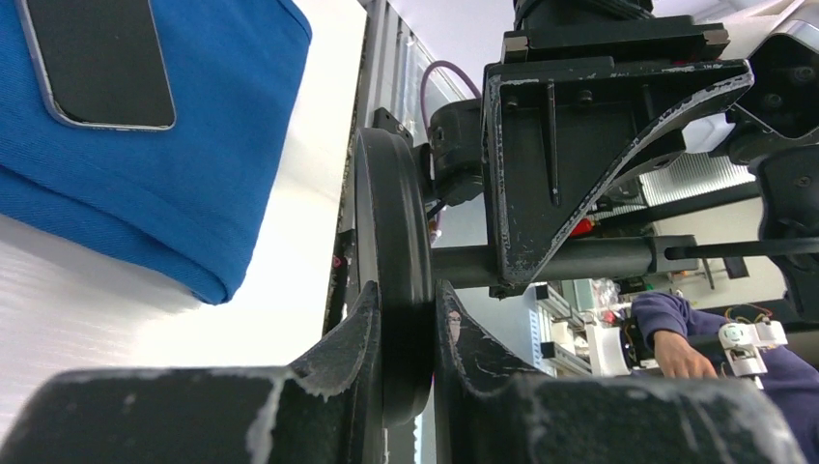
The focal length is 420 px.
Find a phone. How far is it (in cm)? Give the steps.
Pixel: (92, 38)
Opposite edges: (34, 65), (163, 65)
Size in pixels = 163 − 34 = 129 px
Real size ≈ 7.0 cm
Distance = focal length × real size ÷ size in pixels = 420 × 7.0 ÷ 129 = 22.8 cm
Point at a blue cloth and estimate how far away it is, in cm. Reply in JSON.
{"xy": [152, 195], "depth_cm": 23.2}
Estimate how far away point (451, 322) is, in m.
0.099
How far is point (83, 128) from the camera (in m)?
0.222
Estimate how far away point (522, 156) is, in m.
0.172
